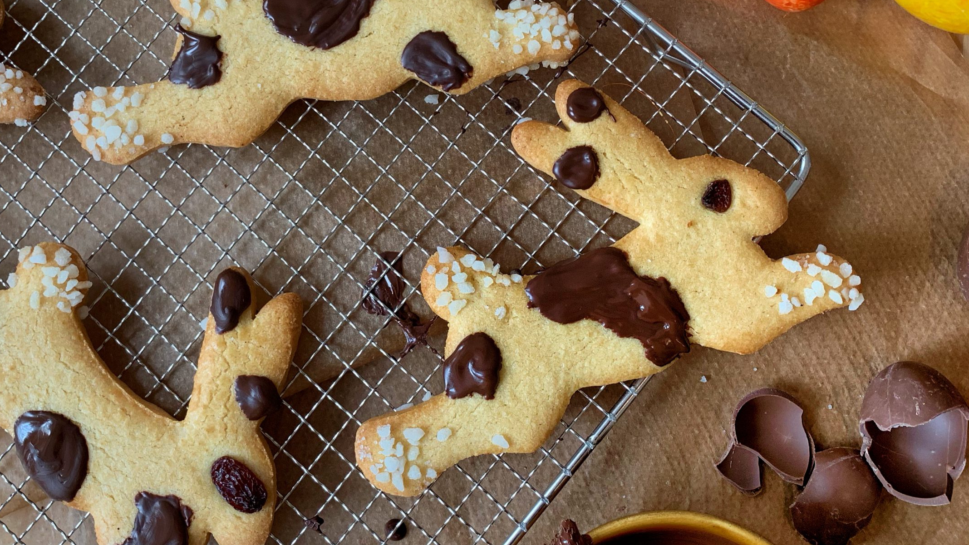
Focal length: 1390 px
What's the 3D distance the broken chocolate egg shell at column 835, row 499 to the bunny-shaped cookie at column 600, row 293? Roughly is fine.

Approximately 110 millimetres

i need the depth for the broken chocolate egg shell at column 835, row 499
Roughly is fine.

Approximately 471 millimetres

How do the broken chocolate egg shell at column 835, row 499 and the bunny-shaped cookie at column 600, row 293 compare in size? Which is bigger?

The bunny-shaped cookie

will need to grip the broken chocolate egg shell at column 835, row 499, how wide is it
Roughly is fine.

Approximately 25 millimetres

Measured side to side, is the bunny-shaped cookie at column 600, row 293 larger than 60 millimetres?

Yes

Give your best guess for how wide the milk chocolate shell piece at column 768, row 439 is. Roughly is fine.

Approximately 29 millimetres

